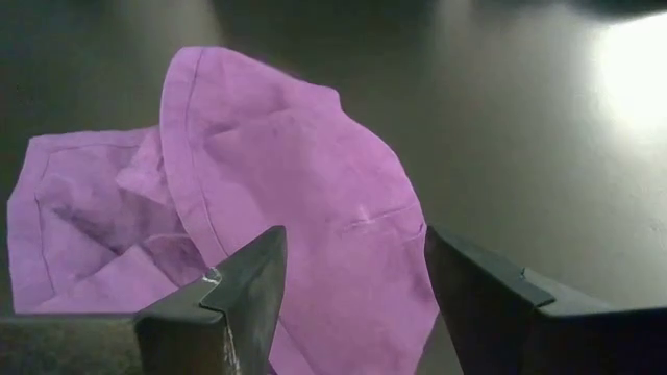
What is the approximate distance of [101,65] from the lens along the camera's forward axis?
28.2 cm

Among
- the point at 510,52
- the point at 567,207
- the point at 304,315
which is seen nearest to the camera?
the point at 304,315

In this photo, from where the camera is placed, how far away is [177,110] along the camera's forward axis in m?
0.196

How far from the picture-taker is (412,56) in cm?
28.1

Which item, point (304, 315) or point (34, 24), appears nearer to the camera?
point (304, 315)

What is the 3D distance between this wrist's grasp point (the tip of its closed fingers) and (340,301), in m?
0.071

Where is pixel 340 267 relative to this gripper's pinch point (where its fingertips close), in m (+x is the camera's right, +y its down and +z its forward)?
(-0.007, 0.021, 0.059)

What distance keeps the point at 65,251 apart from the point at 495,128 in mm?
306

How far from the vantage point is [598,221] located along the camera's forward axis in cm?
23.2

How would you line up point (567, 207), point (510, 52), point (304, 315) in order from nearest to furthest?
point (304, 315) → point (567, 207) → point (510, 52)

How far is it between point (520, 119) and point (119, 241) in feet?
0.992

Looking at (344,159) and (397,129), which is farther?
(397,129)

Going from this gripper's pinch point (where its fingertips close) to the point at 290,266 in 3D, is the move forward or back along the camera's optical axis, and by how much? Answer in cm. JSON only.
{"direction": "forward", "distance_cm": 5.8}

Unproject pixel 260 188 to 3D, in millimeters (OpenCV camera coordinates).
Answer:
(-38, 0, 180)

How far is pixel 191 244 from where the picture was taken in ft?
0.628

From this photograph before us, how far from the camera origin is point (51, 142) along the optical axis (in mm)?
250

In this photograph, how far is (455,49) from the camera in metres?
0.282

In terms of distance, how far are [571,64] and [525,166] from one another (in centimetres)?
10.5

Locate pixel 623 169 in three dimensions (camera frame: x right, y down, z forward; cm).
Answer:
(21.2, -1.4, 24.4)

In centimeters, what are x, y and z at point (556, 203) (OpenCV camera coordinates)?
(15.7, 1.1, 23.7)

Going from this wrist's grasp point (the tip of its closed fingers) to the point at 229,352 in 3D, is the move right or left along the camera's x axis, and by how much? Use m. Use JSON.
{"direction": "left", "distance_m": 0.029}

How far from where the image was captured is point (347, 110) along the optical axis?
0.870 ft

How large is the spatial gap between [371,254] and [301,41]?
7.94 inches

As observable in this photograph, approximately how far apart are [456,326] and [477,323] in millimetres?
12

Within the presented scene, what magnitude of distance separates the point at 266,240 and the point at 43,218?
0.214 meters

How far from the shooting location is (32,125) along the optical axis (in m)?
0.265

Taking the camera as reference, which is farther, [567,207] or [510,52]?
[510,52]
